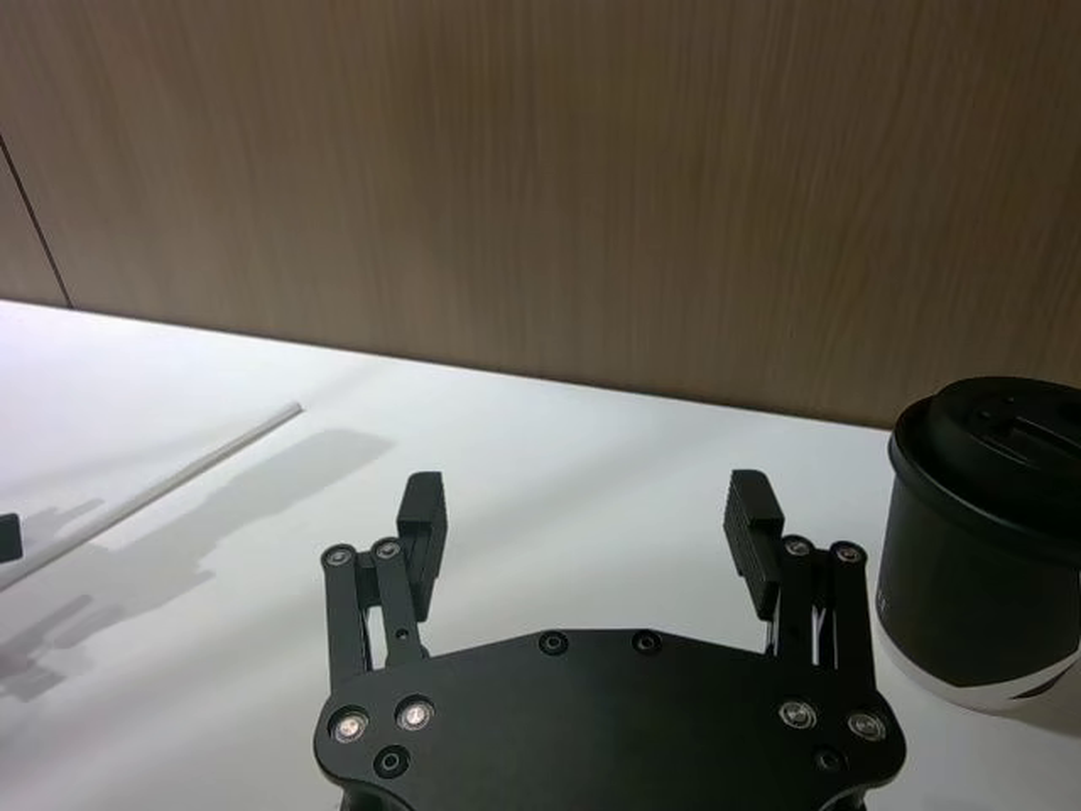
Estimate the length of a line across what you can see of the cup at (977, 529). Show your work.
Real size ≈ 12.0 cm
Edge pixels: (977, 379), (977, 705)
Size in the image = 705 − 379 = 326 px
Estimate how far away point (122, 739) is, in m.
0.248
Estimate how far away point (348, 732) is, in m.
0.109
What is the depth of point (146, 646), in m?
0.283
